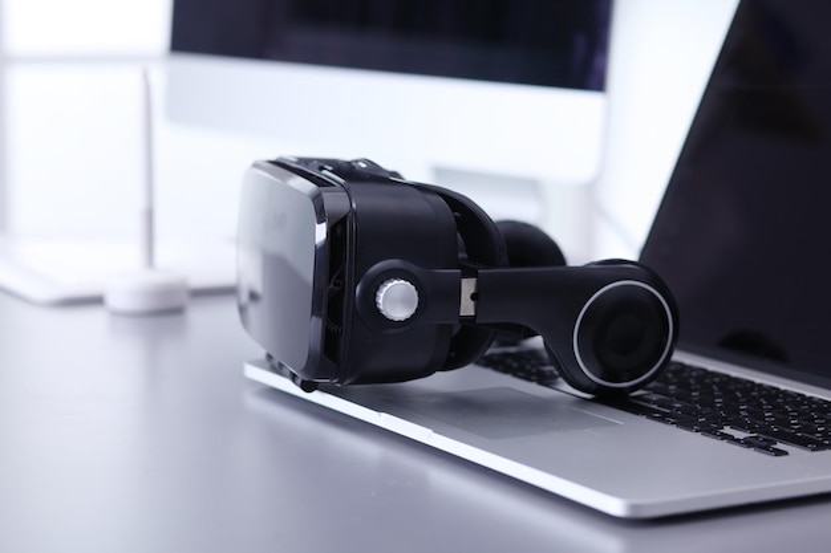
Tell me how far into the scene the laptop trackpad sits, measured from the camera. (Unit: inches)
35.1 inches
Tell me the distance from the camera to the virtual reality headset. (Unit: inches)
33.9 inches
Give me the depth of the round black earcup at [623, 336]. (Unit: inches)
35.7 inches
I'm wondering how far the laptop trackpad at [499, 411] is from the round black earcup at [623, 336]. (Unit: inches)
2.9 inches
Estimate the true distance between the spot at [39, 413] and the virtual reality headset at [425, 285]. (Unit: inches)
8.3 inches
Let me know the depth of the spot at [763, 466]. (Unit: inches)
31.6 inches
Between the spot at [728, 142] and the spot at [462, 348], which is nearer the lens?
The spot at [462, 348]
